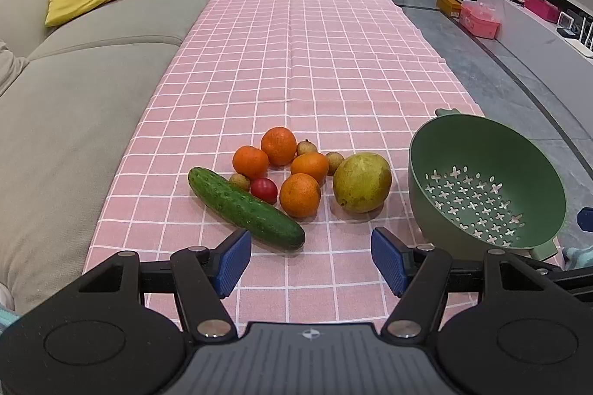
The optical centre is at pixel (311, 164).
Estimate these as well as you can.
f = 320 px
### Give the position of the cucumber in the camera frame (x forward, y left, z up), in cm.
(31.9, 6.6, -5.1)

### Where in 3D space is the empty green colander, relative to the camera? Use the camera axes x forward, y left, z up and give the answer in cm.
(38.6, -23.5, -4.2)

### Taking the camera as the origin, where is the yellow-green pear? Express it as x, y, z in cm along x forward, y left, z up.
(32.9, -5.2, -1.8)

